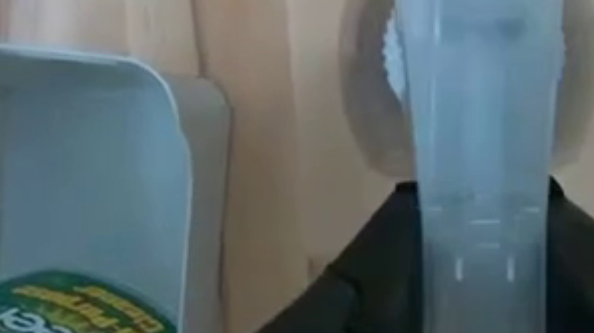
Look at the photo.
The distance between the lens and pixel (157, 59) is 0.364 m.
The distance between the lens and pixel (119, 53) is 0.370 m.
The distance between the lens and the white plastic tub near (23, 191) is 0.389 m.
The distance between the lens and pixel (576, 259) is 0.073 m.
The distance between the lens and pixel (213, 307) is 0.363 m.
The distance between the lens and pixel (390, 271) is 0.074 m.
